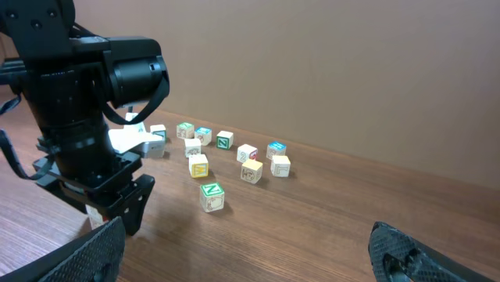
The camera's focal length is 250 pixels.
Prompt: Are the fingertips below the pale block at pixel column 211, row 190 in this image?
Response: Yes.

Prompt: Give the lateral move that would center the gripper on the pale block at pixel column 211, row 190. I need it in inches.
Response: For the pale block at pixel column 211, row 190: 2.2 inches to the left.

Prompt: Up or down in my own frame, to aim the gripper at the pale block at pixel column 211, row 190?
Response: In gripper coordinates, pointing straight at the pale block at pixel column 211, row 190 requires the gripper to move down.

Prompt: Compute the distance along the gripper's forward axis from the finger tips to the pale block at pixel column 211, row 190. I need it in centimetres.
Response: The pale block at pixel column 211, row 190 is 24.1 centimetres ahead.

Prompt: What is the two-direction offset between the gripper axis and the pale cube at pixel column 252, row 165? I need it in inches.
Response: The alignment correction needed for the pale cube at pixel column 252, row 165 in the gripper's own frame is 0.3 inches to the right and 6.3 inches down.

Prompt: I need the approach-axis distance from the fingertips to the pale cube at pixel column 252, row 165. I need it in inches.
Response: Around 12.9 inches forward.

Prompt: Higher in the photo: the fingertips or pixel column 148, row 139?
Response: Pixel column 148, row 139 is higher in the photo.

